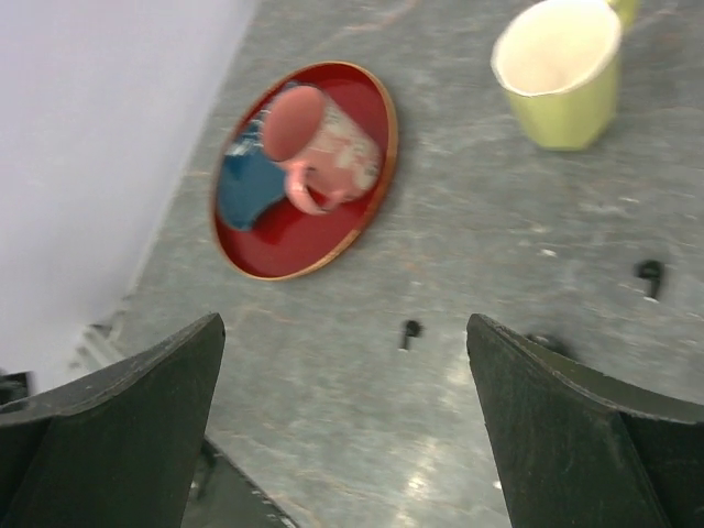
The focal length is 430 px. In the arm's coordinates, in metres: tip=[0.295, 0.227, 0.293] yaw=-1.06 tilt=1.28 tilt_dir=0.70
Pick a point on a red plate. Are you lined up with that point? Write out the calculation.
Red plate: at (292, 242)
Going straight down, the gripper lands at: (522, 383)
Error right in the image ≈ -0.253 m
Error up in the image ≈ 0.190 m
Image right, in the arm's axes = (cos(yaw), sin(yaw)) = (cos(-1.06), sin(-1.06)) = (0.489, -0.872)
Image up, in the arm's axes = (-sin(yaw), cos(yaw)) = (0.872, 0.489)
Move = error right × image right + error up × image up = -0.253 × (0.489, -0.872) + 0.190 × (0.872, 0.489) = (0.042, 0.314) m
Goal = tip + move = (0.295, 0.227) + (0.042, 0.314) = (0.337, 0.541) m
Length of the move = √(0.042² + 0.314²) = 0.317 m
Lined up (within 0.02 m)? 0.317 ≥ 0.02, so no
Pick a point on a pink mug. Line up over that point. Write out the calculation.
Pink mug: at (328, 156)
Going straight down, the gripper lands at: (522, 383)
Error right in the image ≈ -0.132 m
Error up in the image ≈ 0.220 m
Image right, in the arm's axes = (cos(yaw), sin(yaw)) = (cos(-1.06), sin(-1.06)) = (0.489, -0.872)
Image up, in the arm's axes = (-sin(yaw), cos(yaw)) = (0.872, 0.489)
Move = error right × image right + error up × image up = -0.132 × (0.489, -0.872) + 0.220 × (0.872, 0.489) = (0.127, 0.223) m
Goal = tip + move = (0.295, 0.227) + (0.127, 0.223) = (0.422, 0.450) m
Length of the move = √(0.127² + 0.223²) = 0.257 m
Lined up to begin with (within 0.02 m)? 0.257 ≥ 0.02, so no
